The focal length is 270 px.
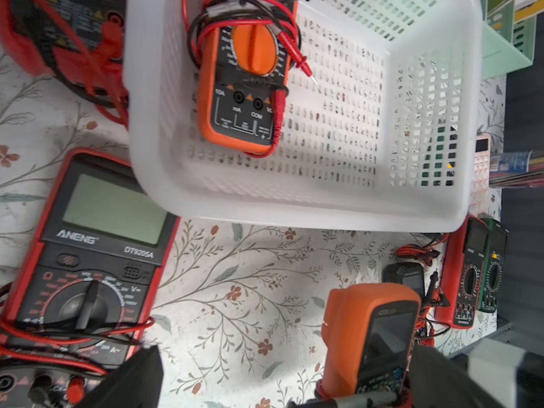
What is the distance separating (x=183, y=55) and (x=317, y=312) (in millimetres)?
299

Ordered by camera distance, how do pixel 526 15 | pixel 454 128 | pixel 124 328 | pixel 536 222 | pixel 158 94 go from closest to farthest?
1. pixel 158 94
2. pixel 124 328
3. pixel 454 128
4. pixel 526 15
5. pixel 536 222

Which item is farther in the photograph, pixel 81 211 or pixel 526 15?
pixel 526 15

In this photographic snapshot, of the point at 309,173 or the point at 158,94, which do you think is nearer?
the point at 158,94

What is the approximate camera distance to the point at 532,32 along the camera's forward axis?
0.416 m

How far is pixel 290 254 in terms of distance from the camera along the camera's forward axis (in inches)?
12.25

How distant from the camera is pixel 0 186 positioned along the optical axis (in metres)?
0.196

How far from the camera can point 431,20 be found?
1.045 feet

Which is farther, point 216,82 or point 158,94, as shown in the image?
point 216,82

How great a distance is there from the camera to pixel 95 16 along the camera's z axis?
6.84 inches

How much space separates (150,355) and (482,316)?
678mm

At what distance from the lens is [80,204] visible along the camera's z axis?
190mm

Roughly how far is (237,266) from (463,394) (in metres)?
0.232

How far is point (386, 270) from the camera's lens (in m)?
0.387

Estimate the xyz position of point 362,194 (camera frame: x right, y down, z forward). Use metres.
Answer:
(0.121, -0.011, 0.351)

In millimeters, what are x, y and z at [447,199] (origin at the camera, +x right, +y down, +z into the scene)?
(205, -5, 302)

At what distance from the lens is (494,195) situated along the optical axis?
1.813 ft

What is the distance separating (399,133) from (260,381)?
33.8cm

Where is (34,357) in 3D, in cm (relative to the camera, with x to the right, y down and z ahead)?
(-15.1, 9.2, 17.4)

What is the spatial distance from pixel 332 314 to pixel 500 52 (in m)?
0.458

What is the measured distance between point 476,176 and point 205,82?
0.514m

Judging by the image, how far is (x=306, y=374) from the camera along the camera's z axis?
32.5 centimetres

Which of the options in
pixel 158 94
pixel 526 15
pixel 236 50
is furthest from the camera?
pixel 526 15
